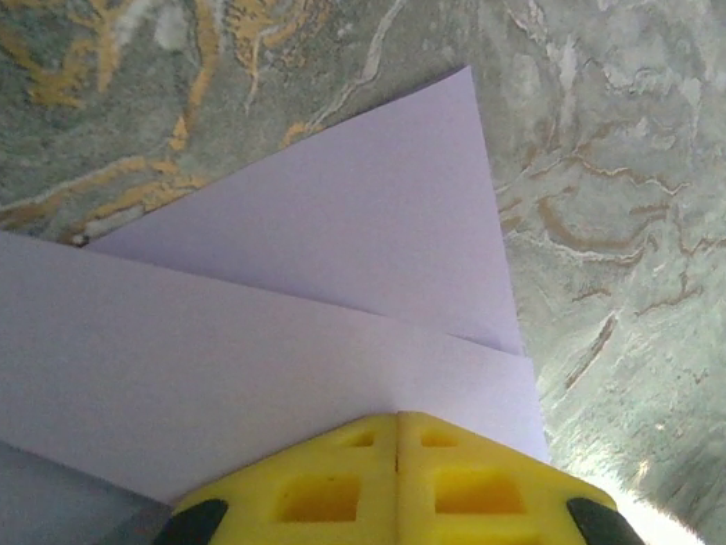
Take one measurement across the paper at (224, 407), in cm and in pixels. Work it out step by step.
Physical size: about 2.5 cm
Edge pixels: (208, 479), (251, 288)
Size in the image = sqrt((251 - 208)^2 + (479 - 288)^2) = 196 px
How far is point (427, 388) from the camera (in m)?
0.095
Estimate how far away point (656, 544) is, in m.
0.205
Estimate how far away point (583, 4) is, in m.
0.105
